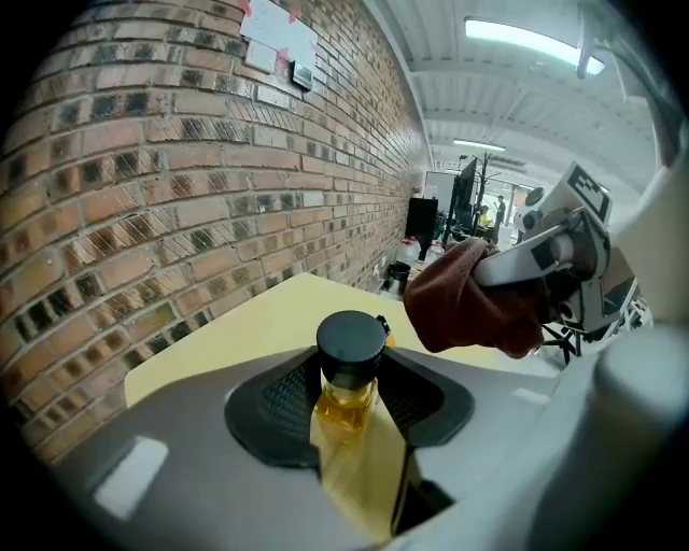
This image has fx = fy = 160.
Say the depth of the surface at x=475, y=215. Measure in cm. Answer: 200.7 centimetres.
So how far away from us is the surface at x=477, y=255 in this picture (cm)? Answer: 12.0 centimetres.
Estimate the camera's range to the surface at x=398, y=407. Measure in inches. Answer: 2.7 inches.
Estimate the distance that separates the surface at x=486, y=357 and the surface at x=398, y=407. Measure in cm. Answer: 33.0 centimetres.
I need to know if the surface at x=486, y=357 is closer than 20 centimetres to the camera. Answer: No.
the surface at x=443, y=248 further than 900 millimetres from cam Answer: Yes.
